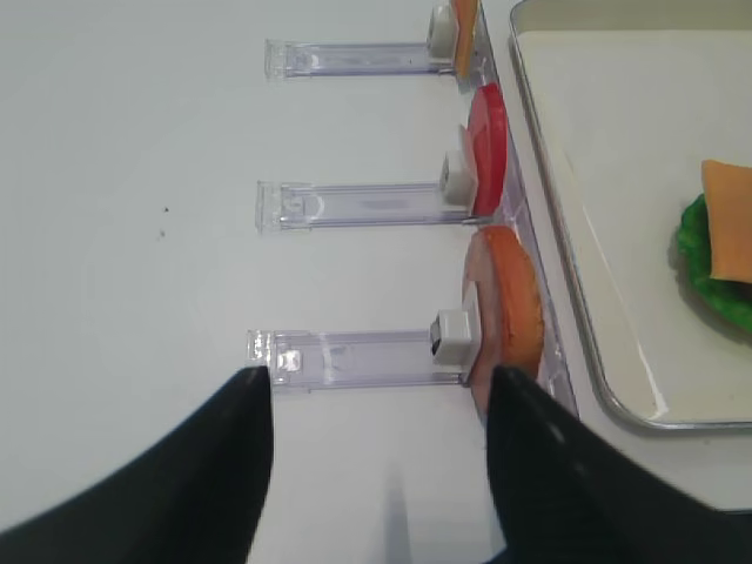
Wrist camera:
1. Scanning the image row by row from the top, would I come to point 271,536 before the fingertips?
No
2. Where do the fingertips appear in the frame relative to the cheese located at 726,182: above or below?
Below
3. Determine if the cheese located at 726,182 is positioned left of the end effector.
No
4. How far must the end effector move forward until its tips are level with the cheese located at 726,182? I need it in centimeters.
23.9
